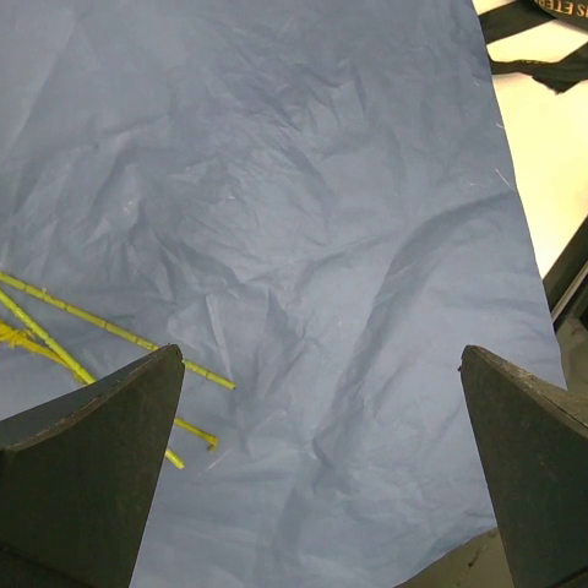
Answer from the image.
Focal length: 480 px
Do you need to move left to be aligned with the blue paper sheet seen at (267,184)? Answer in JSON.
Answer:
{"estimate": true}
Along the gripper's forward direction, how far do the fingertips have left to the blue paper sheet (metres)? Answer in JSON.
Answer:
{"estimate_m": 0.204}
